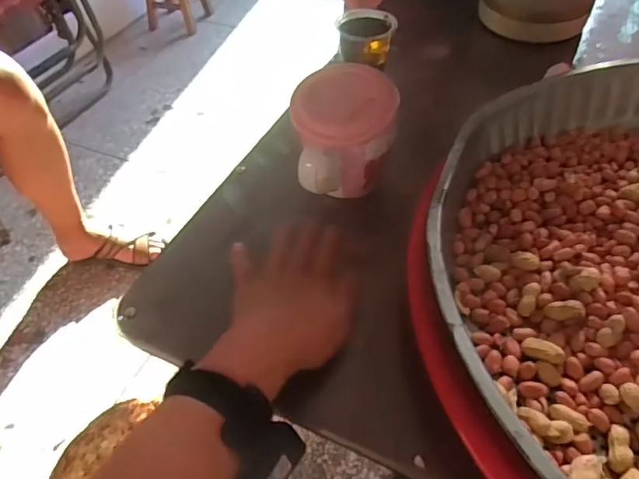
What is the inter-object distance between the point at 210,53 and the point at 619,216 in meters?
1.737

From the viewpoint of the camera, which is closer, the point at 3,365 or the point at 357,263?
the point at 357,263

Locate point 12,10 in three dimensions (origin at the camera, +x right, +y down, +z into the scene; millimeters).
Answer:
(-844, -628, 1382)

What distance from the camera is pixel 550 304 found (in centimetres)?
36.5

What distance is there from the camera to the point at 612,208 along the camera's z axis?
0.423 meters

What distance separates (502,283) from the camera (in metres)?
0.392

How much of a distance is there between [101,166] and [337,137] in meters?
1.255

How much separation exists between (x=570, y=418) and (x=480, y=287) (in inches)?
4.34

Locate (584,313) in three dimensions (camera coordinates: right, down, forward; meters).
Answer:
(0.187, 0.052, 0.354)

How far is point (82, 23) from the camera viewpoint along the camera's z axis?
1.578 m

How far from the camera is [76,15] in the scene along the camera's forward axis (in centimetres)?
156.2

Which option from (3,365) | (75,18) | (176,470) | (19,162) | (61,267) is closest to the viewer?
(176,470)

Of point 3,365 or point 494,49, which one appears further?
point 3,365

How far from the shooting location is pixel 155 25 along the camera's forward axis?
1933 millimetres

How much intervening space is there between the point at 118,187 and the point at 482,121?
3.963ft

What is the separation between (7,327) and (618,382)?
4.023ft

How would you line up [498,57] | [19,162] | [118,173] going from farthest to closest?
[118,173] > [19,162] > [498,57]

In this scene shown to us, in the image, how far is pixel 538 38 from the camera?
0.671 metres

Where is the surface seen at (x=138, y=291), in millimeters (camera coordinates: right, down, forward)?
(-150, 43, 418)

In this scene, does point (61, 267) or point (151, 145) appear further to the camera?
point (151, 145)

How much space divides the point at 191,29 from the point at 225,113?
0.514m

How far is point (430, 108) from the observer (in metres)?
0.612

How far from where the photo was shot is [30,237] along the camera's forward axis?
1.302 meters
